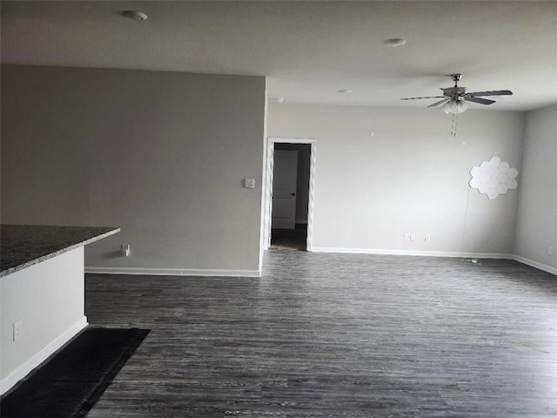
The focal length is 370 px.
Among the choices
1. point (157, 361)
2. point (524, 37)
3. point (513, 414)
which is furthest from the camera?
point (524, 37)

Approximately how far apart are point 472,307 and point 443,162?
3473 millimetres

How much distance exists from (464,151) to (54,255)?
22.4ft

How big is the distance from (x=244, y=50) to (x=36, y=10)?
1.82 m

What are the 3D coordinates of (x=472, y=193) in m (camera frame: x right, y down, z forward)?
(3.59, -0.28, 6.96)

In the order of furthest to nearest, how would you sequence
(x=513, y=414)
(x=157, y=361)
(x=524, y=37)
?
(x=524, y=37) > (x=157, y=361) > (x=513, y=414)

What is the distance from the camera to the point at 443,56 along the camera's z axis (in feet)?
12.6

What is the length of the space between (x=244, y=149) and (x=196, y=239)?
1387 millimetres

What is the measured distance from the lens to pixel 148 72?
4934mm

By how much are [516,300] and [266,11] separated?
4328mm

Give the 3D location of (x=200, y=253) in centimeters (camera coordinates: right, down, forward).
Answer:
(-107, 61, 513)

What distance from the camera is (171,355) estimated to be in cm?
287

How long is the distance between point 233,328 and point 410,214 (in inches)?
186

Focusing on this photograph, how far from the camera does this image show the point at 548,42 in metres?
3.39

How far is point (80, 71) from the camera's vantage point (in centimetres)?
489

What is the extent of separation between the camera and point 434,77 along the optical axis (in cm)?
466

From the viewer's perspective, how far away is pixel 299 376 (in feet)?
8.64

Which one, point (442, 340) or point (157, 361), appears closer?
point (157, 361)

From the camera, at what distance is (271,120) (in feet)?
23.0

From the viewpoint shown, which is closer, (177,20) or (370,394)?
(370,394)

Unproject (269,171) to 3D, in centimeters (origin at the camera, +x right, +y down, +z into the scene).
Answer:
(-17, -70, 712)

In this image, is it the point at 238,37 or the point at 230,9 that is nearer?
the point at 230,9

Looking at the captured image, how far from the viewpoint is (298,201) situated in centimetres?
1070
